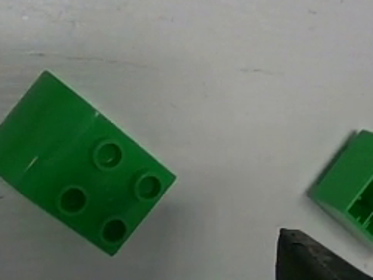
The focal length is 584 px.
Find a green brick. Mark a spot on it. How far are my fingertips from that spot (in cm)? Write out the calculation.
Where the fingertips would meet: at (130, 241), depth ≈ 14.9 cm
Green brick: at (79, 163), depth ≈ 16.3 cm
Ahead = object depth - fingertip depth = 16.3 - 14.9 = 1.4 cm
Right of the fingertips ≈ -1.5 cm
Down from the fingertips ≈ -2.0 cm
Straight-line distance = sqrt(ahead^2 + right^2 + down^2) = sqrt(1.4^2 + (-1.5)^2 + (-2.0)^2) = 2.9 cm
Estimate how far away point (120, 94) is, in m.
0.183
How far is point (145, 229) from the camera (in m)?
0.199
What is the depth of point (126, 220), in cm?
17.0
